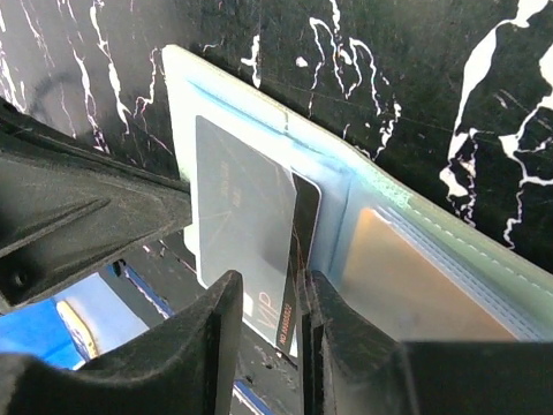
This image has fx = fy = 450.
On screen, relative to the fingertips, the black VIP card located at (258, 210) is higher.
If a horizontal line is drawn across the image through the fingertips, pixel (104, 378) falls below it.
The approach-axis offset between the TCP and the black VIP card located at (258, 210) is 0.7 in.
